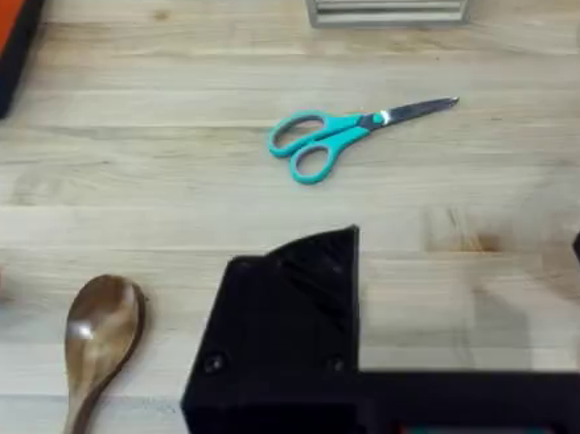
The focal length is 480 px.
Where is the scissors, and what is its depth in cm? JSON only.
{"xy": [342, 131], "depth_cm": 51.1}
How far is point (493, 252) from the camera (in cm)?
47.6
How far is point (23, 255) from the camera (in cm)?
48.7
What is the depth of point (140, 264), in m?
0.481
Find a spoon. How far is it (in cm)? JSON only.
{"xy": [105, 327], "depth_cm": 44.3}
